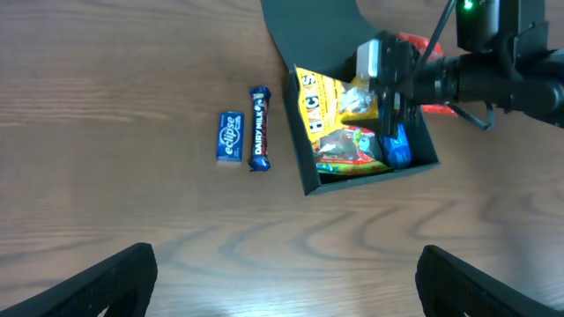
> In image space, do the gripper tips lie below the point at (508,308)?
No.
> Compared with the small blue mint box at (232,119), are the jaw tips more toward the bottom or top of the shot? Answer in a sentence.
The jaw tips are nearer the bottom of the shot than the small blue mint box at (232,119).
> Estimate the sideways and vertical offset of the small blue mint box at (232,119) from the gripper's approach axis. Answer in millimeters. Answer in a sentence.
Aligning the claw with the small blue mint box at (232,119) in the gripper frame takes 83 millimeters left and 74 millimeters down.
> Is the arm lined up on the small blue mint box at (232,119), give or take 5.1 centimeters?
No
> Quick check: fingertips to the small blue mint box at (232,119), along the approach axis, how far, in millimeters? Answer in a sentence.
Depth-wise, along the approach, the small blue mint box at (232,119) lies in front of the fingers by 372 millimeters.
